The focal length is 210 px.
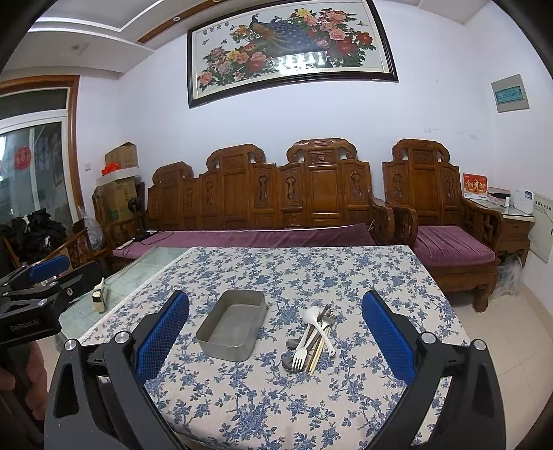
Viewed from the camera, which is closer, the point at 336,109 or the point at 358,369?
the point at 358,369

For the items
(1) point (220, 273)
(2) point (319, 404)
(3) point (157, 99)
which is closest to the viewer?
(2) point (319, 404)

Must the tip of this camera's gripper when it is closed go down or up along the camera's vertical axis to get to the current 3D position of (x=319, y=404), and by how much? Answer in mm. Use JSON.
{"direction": "down", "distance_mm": 264}

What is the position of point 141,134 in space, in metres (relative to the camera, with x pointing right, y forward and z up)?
(-1.479, 1.827, 1.094)

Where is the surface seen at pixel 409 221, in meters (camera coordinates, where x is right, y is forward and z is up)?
(0.664, 0.902, 0.062)

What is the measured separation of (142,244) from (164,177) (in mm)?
726

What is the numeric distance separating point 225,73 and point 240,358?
6.504 feet

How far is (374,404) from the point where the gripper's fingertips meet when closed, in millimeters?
338

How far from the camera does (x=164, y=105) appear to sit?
1655mm

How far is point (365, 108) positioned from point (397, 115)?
261 millimetres

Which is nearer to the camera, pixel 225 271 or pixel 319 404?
pixel 319 404

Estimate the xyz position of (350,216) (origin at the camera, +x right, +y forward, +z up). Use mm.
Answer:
(537, 1460, 122)

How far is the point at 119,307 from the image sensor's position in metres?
0.577

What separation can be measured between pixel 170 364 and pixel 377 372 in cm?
44.5

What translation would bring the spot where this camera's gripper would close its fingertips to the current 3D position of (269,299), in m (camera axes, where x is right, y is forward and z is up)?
(-0.019, 0.480, -0.159)

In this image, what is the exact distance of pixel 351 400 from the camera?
10.81 inches

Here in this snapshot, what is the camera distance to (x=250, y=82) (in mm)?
1421

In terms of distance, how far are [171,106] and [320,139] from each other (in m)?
1.485

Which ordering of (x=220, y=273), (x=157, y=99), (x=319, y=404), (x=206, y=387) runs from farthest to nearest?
(x=157, y=99) > (x=220, y=273) > (x=206, y=387) > (x=319, y=404)

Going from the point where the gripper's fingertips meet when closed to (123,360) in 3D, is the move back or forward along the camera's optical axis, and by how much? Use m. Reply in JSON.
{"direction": "back", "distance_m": 0.077}

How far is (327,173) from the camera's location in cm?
148.1

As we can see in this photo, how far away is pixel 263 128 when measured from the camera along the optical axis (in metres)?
1.538

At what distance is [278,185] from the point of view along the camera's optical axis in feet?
5.207

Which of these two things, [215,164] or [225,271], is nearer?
[225,271]

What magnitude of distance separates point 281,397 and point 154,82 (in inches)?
105.07

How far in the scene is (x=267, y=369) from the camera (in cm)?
37.3

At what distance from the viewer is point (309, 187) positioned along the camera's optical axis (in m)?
1.527
